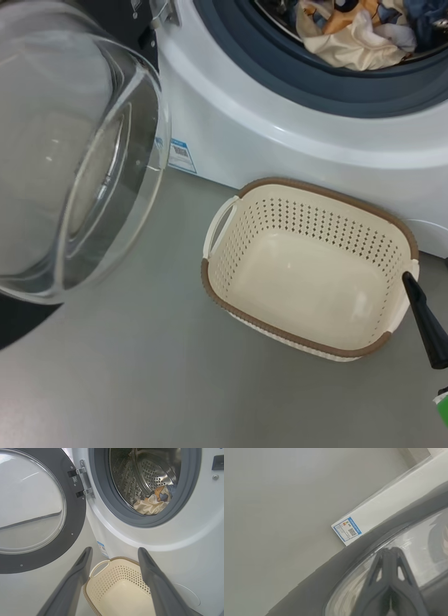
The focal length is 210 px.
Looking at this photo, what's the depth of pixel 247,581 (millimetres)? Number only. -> 630
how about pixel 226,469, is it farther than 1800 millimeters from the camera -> No
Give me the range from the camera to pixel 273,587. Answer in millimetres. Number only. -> 657
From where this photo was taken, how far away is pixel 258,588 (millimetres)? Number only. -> 638
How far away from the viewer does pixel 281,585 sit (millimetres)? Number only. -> 669
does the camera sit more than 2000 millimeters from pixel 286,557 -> No
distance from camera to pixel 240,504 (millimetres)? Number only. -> 702
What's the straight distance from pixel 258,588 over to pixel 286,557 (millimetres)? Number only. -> 117
